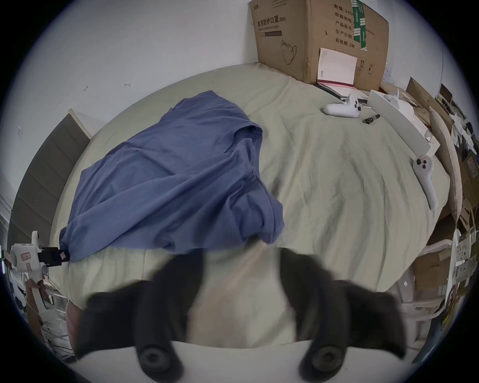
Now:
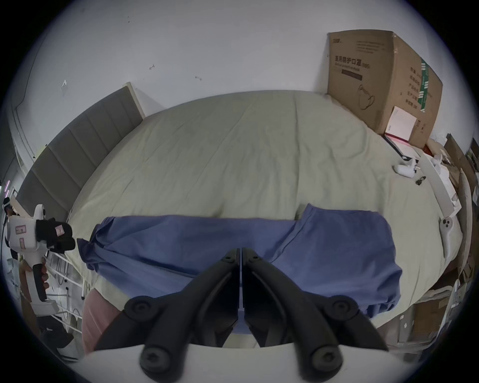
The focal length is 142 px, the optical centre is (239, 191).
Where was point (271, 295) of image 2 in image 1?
on the gripper
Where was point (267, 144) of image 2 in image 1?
[164, 129]
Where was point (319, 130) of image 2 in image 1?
[226, 96]
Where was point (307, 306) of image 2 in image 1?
on the gripper
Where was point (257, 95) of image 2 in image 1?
[181, 83]
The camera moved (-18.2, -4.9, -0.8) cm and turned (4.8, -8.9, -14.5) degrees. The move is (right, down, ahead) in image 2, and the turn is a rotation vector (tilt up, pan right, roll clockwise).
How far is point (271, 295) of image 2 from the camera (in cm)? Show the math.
Same point in image 1: it moves with the camera, so can't triangulate
Depth by eye ≈ 5.5 cm
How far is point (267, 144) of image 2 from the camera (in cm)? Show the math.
Same point in image 1: (164, 129)
Lens distortion: too large to triangulate
Depth by eye ≈ 37.3 cm
